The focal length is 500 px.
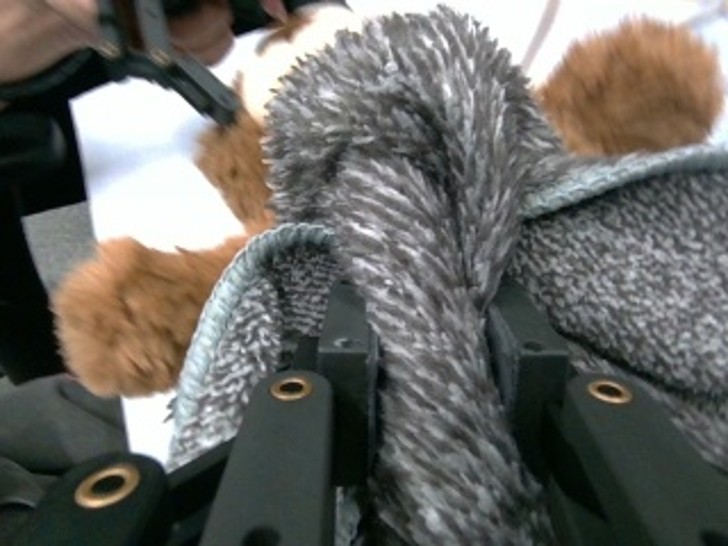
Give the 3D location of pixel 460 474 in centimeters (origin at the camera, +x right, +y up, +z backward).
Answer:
(1.3, -2.8, -6.8)

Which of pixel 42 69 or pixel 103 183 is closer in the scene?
pixel 42 69

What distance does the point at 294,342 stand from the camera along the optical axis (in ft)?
0.32

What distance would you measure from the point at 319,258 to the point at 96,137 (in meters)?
0.39

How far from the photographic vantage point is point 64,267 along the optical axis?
4.575 ft

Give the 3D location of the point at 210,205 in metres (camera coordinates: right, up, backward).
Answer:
(-0.100, 0.044, -0.323)

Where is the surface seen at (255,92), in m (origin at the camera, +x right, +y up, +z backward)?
(-0.047, 0.079, -0.217)

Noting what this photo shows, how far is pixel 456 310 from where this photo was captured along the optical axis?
81mm

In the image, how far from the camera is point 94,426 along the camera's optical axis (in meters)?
0.32

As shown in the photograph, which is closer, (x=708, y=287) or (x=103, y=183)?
(x=708, y=287)

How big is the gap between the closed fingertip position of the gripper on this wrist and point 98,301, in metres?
0.10

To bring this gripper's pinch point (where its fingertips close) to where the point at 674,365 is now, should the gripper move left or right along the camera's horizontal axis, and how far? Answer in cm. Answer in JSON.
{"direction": "right", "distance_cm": 4.5}

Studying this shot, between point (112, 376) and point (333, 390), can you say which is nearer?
point (333, 390)

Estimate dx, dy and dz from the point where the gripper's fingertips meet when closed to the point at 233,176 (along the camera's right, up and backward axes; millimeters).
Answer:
(-71, 53, -116)

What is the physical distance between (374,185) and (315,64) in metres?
0.03

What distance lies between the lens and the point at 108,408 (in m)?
0.34

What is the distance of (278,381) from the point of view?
0.07m

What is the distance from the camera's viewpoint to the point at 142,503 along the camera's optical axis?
0.175 ft

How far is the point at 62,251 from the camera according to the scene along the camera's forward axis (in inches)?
56.72

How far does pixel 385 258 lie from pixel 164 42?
194mm

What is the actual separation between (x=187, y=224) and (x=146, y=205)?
4.2 centimetres

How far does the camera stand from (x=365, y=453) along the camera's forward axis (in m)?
0.07

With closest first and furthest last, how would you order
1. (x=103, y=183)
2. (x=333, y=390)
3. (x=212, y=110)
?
1. (x=333, y=390)
2. (x=212, y=110)
3. (x=103, y=183)

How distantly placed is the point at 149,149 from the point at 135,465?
37.1cm

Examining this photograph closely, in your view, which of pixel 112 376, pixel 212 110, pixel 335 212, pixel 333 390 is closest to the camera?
pixel 333 390

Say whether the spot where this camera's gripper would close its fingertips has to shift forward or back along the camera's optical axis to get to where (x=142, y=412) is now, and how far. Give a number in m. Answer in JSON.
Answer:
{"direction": "forward", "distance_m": 0.115}

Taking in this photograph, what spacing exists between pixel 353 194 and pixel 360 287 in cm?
1.7
